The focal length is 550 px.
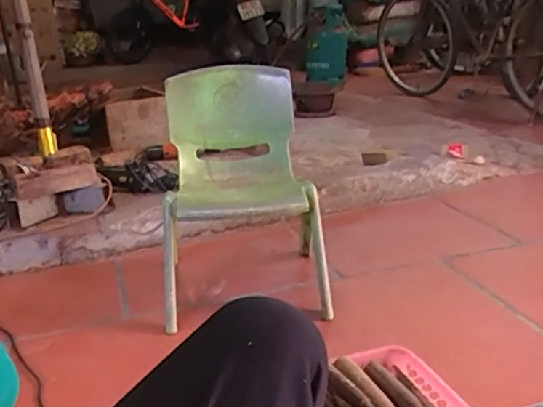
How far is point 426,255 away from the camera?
1.452 meters

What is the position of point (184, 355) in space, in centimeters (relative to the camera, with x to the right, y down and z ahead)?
(-6.9, 12.1, 43.3)

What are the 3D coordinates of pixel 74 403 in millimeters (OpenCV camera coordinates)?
(-372, 378, 1013)

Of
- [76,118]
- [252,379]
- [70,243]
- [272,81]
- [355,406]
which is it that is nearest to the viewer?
[252,379]

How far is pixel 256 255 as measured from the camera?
1471 mm

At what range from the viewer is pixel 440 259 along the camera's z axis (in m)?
1.419

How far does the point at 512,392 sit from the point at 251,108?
785 mm

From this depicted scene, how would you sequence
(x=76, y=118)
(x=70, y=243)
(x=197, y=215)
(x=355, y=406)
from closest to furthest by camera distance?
(x=355, y=406) → (x=197, y=215) → (x=70, y=243) → (x=76, y=118)

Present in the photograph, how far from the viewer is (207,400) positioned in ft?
1.300

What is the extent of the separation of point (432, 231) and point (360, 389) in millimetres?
841

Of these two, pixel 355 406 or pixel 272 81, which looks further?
pixel 272 81

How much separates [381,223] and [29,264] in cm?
100.7

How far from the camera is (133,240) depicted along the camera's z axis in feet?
4.963

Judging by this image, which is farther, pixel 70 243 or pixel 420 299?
pixel 70 243

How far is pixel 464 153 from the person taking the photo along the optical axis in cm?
208.9

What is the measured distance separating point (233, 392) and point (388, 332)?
0.838 metres

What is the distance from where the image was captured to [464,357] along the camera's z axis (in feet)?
3.622

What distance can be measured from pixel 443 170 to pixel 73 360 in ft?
4.323

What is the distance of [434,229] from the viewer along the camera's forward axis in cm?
158.2

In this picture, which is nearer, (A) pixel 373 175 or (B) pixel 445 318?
(B) pixel 445 318

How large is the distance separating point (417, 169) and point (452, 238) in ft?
1.187

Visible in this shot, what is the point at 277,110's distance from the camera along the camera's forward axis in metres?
1.284

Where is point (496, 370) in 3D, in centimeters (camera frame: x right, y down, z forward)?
(42.2, 31.4, 106.3)
